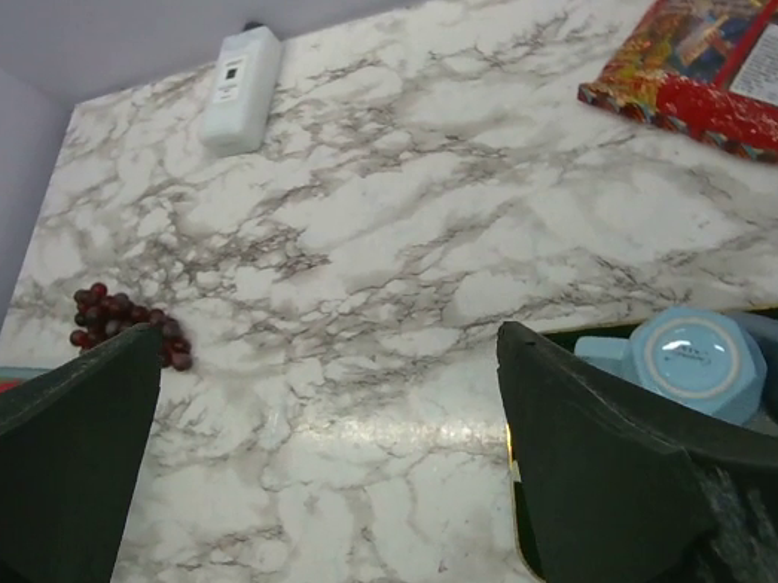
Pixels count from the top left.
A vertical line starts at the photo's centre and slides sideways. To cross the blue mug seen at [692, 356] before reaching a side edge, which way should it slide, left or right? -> right
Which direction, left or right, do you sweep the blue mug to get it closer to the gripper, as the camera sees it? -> left
